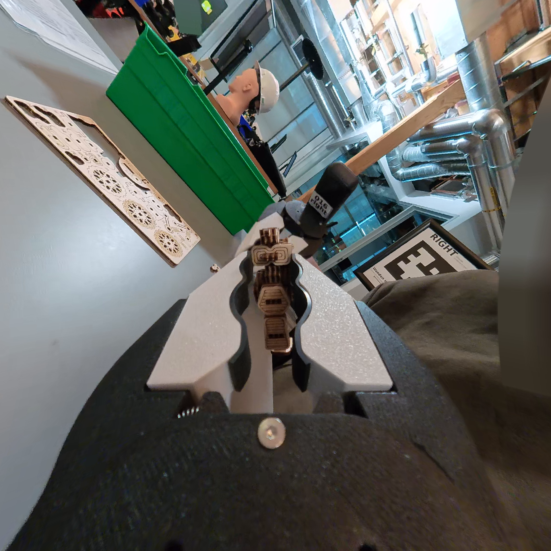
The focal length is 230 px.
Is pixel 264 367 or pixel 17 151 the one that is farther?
pixel 264 367

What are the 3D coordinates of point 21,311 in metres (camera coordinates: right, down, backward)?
(-0.117, 0.016, -0.106)

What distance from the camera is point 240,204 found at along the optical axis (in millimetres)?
407

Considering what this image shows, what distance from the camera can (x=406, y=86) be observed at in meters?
2.64

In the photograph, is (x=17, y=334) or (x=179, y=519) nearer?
(x=179, y=519)

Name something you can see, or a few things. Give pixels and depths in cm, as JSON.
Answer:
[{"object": "green bin", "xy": [184, 140], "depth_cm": 35.2}, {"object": "wooden model", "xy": [273, 301], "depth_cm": 13.8}]

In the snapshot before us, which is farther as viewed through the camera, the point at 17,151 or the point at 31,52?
the point at 31,52

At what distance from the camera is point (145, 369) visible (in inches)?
2.64

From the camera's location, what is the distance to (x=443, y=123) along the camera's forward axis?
2.35 metres

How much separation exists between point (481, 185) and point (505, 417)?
9.968ft

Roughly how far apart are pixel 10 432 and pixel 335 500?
0.380 ft

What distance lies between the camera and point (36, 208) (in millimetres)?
141

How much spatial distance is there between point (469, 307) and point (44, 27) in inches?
23.90

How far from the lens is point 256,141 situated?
5.068 feet

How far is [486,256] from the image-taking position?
8.953 ft

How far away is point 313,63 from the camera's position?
8.653 ft

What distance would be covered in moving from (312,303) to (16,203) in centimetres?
17.6

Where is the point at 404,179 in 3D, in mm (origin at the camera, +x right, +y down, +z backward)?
(2034, -1515, -3637)
